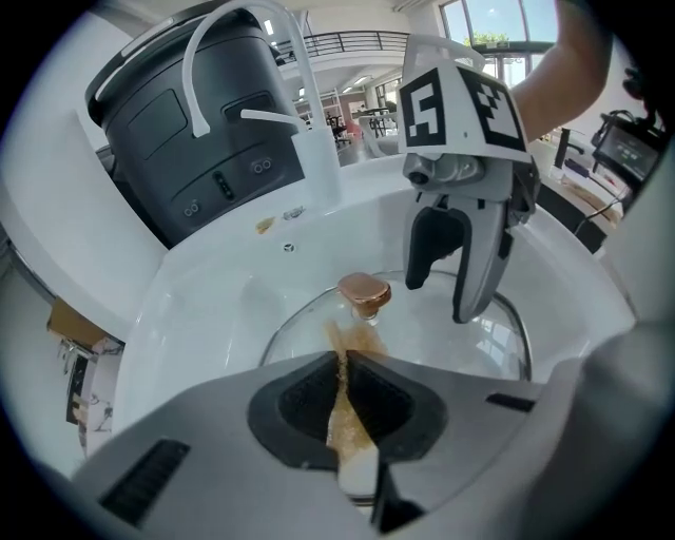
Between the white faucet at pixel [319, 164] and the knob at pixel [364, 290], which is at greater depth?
The white faucet is farther.
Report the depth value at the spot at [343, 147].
Estimated at 312.5 cm.
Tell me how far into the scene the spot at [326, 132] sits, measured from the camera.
I'd say 16.9 cm.
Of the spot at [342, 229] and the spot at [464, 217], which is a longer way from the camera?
The spot at [342, 229] is farther.
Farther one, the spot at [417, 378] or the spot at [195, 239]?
Probably the spot at [195, 239].
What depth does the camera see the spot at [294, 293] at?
It's roughly 32.2 cm from the lens.
